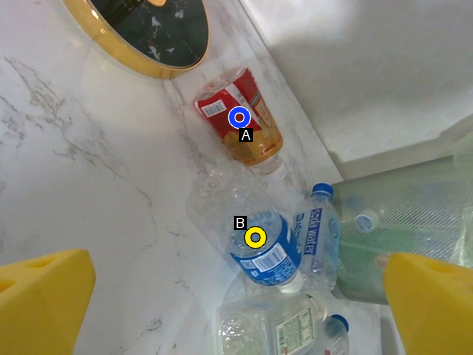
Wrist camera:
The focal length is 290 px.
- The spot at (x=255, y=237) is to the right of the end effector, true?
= Yes.
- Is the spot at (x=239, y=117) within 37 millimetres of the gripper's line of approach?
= Yes.
